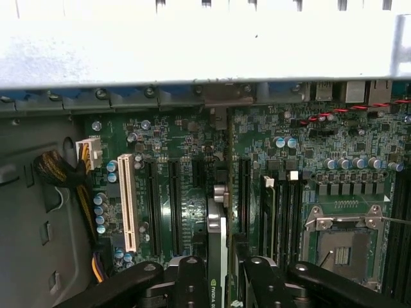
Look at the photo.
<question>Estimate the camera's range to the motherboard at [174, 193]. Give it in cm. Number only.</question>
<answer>22.5</answer>
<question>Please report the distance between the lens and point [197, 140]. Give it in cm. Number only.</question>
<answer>21.8</answer>
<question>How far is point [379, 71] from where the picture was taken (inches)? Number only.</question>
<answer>2.6</answer>
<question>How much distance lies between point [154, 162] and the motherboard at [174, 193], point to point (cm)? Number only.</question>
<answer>3.2</answer>
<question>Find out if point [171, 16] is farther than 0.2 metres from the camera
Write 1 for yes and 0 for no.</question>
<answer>0</answer>
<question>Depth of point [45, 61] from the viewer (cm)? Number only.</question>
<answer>6.3</answer>
